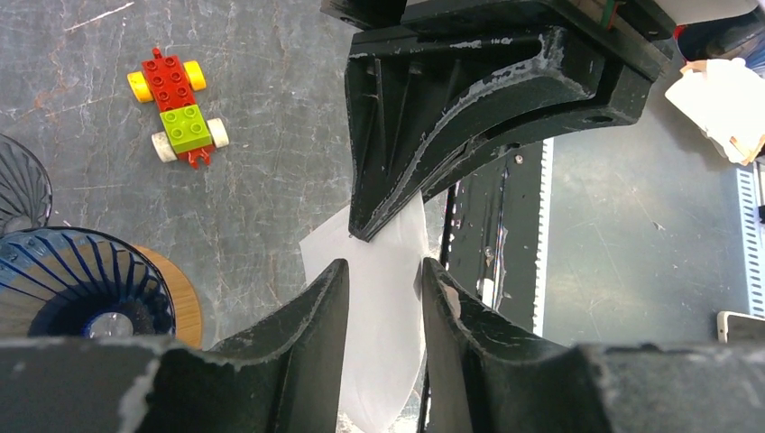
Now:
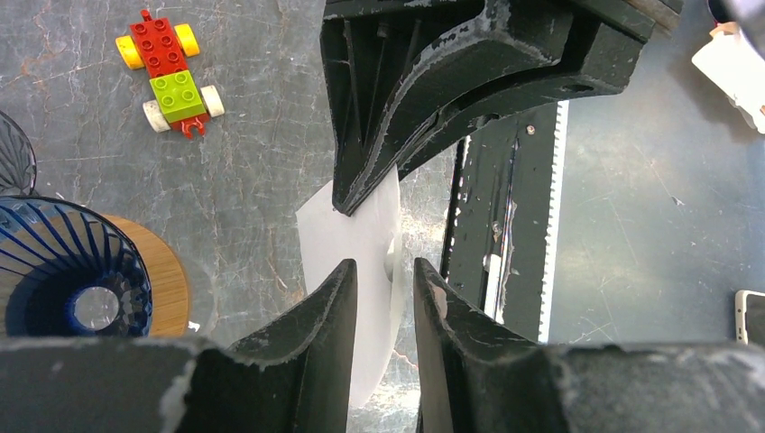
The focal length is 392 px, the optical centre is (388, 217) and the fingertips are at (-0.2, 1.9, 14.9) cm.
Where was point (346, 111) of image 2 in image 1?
[366, 141]
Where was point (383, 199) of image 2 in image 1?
[407, 224]
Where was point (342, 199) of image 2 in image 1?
[361, 225]
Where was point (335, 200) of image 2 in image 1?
[352, 227]
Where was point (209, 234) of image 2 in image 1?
[212, 261]
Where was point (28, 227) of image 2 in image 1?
[57, 254]
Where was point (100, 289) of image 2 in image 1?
[114, 314]
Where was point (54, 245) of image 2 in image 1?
[78, 272]
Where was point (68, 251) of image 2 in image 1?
[90, 277]
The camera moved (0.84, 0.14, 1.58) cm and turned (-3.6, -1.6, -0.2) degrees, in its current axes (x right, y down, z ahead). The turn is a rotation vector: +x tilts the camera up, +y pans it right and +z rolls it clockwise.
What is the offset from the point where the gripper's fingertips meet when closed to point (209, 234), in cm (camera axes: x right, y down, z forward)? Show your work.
Match in image 1: (212, 261)
Lens distortion: small
Without the rotation = (212, 261) rotated by (3.6, 1.6, 0.2) degrees = (226, 235)
Disparity in x = 226 − 209 = 17 px
Pixels from centre = 226 − 388 = -162 px
Depth = (focal length × move right − pixels from centre × move ahead) / disparity = (392 × 0.84 − (-162) × 1.58) / 17 = (329.28 − (-255.96)) / 17 = 585.24 / 17 = 34.4 cm
Right of the camera = (x − centre x) × depth / focal length = (209 − 388) × 34.4 / 392 = -15.7 cm
Down from the camera = (y − centre y) × depth / focal length = (234 − 217) × 34.4 / 392 = 1.5 cm
Offset = (right, down, depth) − fingertips = (-15.7, 1.5, 34.4) − (-0.2, 1.9, 14.9) = (-15.5, -0.4, 19.5) cm
Between the fingers? no
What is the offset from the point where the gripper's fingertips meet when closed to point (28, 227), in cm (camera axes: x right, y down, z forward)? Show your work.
Match in image 1: (57, 254)
Lens distortion: small
Without the rotation = (57, 254) rotated by (3.6, 1.6, 0.2) degrees = (76, 228)
Disparity in x = 76 − 28 = 48 px
Pixels from centre = 76 − 388 = -312 px
Depth = (focal length × move right − pixels from centre × move ahead) / disparity = (392 × 0.84 − (-312) × 1.58) / 48 = (329.28 − (-492.96)) / 48 = 822.24 / 48 = 17.1 cm
Right of the camera ≈ -15.9 cm
Down from the camera ≈ 0.4 cm
Offset = (right, down, depth) − fingertips = (-15.9, 0.4, 17.1) − (-0.2, 1.9, 14.9) = (-15.7, -1.5, 2.2) cm
Between the fingers? no
